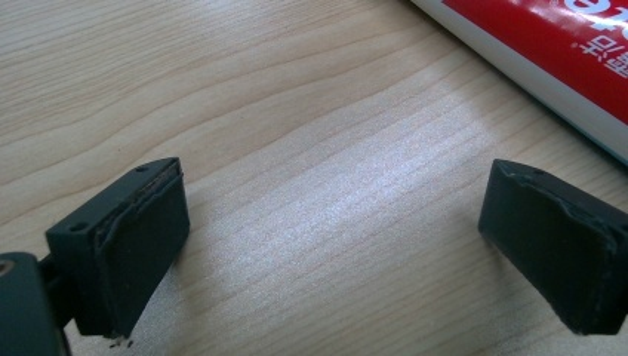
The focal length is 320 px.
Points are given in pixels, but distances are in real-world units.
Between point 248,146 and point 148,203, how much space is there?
46mm

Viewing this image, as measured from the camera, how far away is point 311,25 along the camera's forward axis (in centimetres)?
13.4

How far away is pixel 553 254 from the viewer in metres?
0.066

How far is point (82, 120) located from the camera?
11.3 cm

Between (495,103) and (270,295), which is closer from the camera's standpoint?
(270,295)

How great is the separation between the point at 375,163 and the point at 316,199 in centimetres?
2.4

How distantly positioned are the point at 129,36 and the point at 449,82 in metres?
0.129

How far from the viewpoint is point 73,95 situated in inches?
4.62

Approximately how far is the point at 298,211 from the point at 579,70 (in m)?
0.097

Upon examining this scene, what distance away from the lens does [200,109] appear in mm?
116

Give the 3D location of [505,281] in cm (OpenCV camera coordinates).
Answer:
(5.8, 3.1, 9.6)

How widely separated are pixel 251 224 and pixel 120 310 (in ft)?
0.147

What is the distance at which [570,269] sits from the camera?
0.203 ft

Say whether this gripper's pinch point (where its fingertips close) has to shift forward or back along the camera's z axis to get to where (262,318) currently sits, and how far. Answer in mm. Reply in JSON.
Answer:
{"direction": "back", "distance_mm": 21}

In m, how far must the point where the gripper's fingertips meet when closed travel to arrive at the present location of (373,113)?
0.029

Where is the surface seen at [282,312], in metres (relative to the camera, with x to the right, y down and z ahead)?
(-0.009, 0.038, 0.091)

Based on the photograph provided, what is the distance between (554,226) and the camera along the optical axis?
2.55 inches

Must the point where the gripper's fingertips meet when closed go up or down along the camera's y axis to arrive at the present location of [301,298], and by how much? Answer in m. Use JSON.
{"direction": "down", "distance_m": 0.033}

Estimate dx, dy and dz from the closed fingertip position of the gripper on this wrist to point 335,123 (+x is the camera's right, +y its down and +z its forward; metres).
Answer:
(-0.002, -0.021, 0.004)

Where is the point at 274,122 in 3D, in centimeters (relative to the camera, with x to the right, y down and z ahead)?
(-1.4, -2.0, 11.5)

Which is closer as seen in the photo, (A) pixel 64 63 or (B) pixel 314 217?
(B) pixel 314 217

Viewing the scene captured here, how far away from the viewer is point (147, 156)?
10.9 centimetres

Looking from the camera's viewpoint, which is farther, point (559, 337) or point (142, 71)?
point (142, 71)

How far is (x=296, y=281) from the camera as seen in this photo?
0.094 meters

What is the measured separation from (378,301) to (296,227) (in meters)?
0.032
